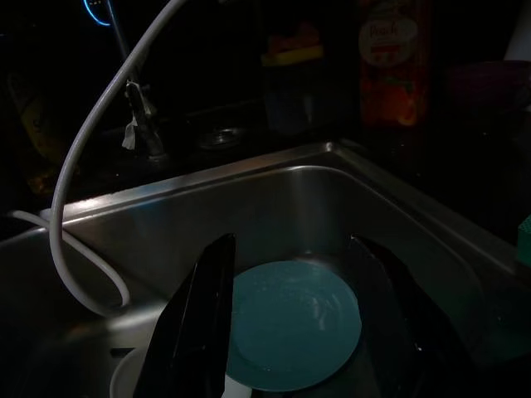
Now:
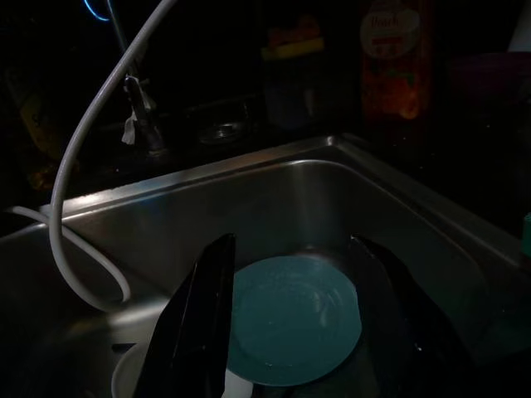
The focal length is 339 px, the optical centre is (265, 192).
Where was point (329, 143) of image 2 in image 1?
[328, 149]
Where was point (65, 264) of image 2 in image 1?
[65, 268]
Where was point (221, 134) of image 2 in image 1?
[220, 140]
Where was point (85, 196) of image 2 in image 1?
[85, 200]
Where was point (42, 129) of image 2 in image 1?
[43, 134]
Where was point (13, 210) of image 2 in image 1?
[13, 214]
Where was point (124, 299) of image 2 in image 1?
[123, 304]
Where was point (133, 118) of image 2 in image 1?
[134, 124]
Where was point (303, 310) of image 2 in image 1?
[301, 315]
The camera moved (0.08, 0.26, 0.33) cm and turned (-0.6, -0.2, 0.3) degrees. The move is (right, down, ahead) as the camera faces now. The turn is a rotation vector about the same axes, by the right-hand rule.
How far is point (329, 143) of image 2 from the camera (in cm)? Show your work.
Same point in image 1: (328, 149)
Lens distortion: small
Corrected for the turn = (328, 149) rotated by (0.6, 0.2, -0.3) degrees = (329, 145)
Shift in y = 145 - 143 = 2 px, too small to triangulate
Estimated depth ~ 50.5 cm
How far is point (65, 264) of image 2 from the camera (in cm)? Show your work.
Same point in image 1: (65, 268)
Lens distortion: small
Corrected for the turn = (65, 268) rotated by (0.6, 0.2, -0.3) degrees = (67, 265)
Shift in x = 67 - 65 = 2 px, too small to triangulate
Estimated depth ~ 33.0 cm
